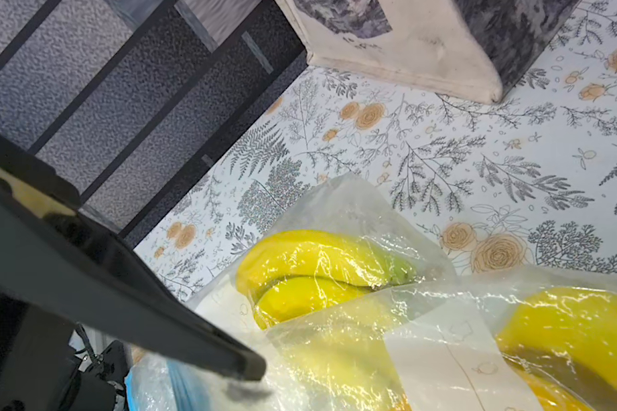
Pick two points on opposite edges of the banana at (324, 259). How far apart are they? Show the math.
Physical size ≈ 13.0 cm
Edges: (237, 269), (390, 253)
Size in pixels = √((390 − 237)² + (269 − 253)²) = 154 px
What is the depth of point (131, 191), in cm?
74.7
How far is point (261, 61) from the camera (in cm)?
72.6
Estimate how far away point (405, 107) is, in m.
0.516
